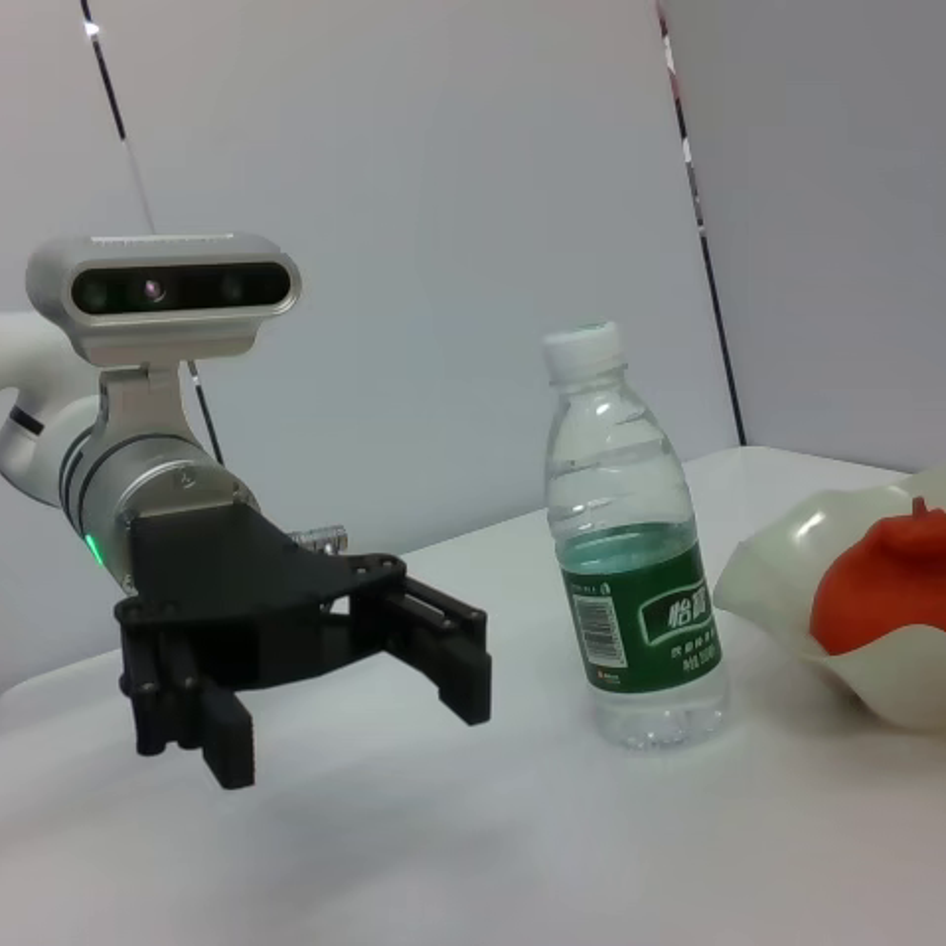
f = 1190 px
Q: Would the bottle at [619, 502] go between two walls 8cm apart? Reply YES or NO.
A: YES
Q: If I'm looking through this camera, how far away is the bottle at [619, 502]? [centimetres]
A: approximately 48.3cm
